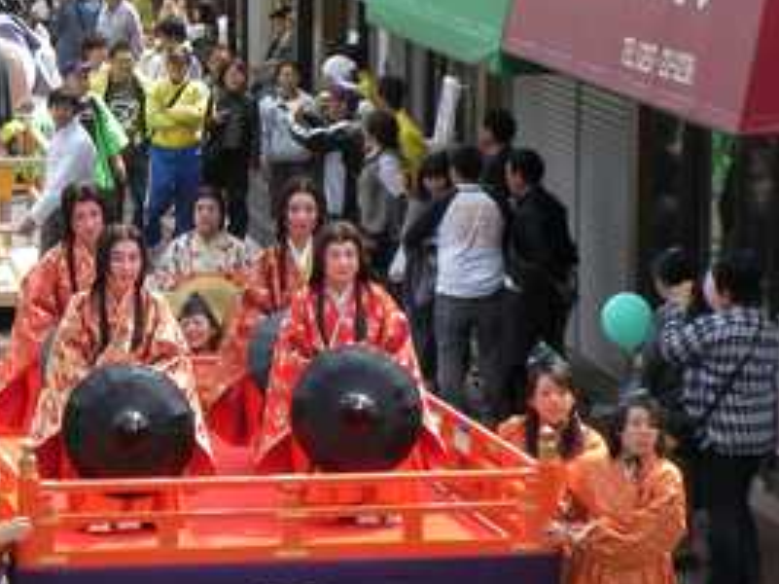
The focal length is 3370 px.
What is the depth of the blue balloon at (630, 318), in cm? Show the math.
Edge pixels: (626, 291), (626, 352)
True size ≈ 28.4 cm
Size in the image = 352 − 291 = 61 px
Depth = focal length × true size / size in the image = 3370 × 28.4 / 61 = 1569.0 cm
